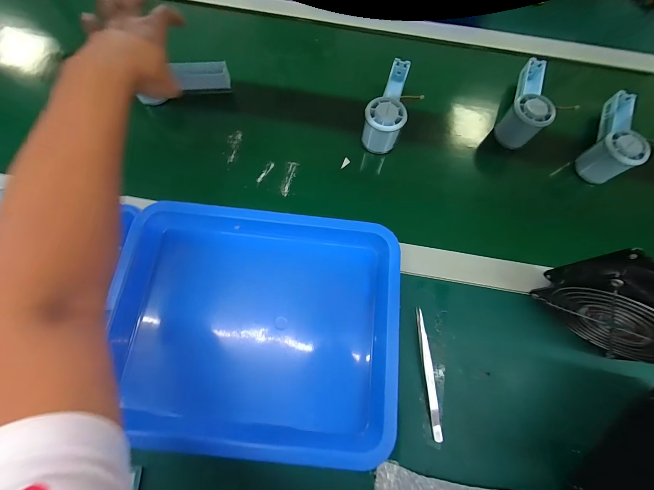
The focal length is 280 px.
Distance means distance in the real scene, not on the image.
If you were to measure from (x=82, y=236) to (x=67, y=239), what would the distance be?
0.033 feet

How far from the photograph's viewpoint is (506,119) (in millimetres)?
446

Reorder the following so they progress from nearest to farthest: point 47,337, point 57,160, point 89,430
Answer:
point 89,430, point 47,337, point 57,160

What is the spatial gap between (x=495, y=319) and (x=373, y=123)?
30.8 cm

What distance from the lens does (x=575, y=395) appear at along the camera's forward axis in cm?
35.2

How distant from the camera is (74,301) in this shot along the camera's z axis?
209 mm

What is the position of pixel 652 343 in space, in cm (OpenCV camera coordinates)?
(32.4, 9.8, 28.2)

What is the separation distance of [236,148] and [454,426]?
0.465 metres

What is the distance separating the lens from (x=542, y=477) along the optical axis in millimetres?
309

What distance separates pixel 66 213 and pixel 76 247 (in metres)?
0.027

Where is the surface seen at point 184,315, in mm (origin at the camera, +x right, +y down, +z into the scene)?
(-212, 105, 423)

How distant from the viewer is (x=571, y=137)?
52.5 cm

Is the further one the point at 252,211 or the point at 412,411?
the point at 252,211

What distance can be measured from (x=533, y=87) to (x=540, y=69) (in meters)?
0.025

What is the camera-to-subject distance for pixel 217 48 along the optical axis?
2.426 feet

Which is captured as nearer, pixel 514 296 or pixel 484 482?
pixel 484 482

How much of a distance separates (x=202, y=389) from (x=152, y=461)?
0.106 metres

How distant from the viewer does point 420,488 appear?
0.299 m

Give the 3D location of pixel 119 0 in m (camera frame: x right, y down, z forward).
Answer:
(-0.232, -0.274, 0.318)

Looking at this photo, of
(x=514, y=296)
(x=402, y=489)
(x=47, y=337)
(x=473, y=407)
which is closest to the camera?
(x=47, y=337)

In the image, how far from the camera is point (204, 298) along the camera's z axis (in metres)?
0.438

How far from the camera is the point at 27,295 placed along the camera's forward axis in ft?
0.611
